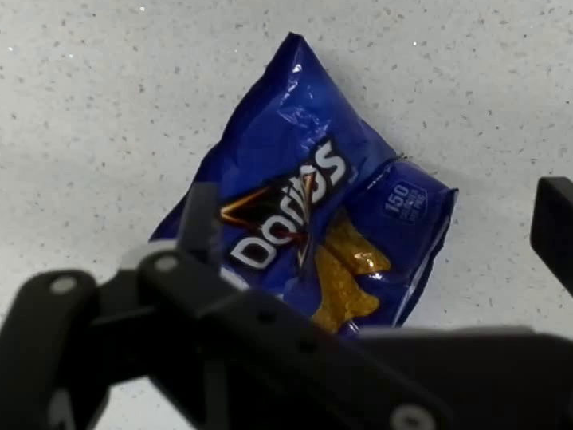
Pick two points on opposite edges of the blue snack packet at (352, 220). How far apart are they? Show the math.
True size ≈ 11.4 cm
Endpoints: (225, 129), (428, 274)
Size in the image = √((428 − 225)² + (274 − 129)²) = 249 px
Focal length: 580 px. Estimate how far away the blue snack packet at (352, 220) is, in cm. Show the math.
Depth = focal length × true size ÷ size in the image = 580 × 11.4 ÷ 249 = 26.6 cm
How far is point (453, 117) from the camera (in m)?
0.292
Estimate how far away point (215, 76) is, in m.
0.282
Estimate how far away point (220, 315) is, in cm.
9.3
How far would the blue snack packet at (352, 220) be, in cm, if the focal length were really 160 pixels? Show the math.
Depth = focal length × true size ÷ size in the image = 160 × 11.4 ÷ 249 = 7.3 cm
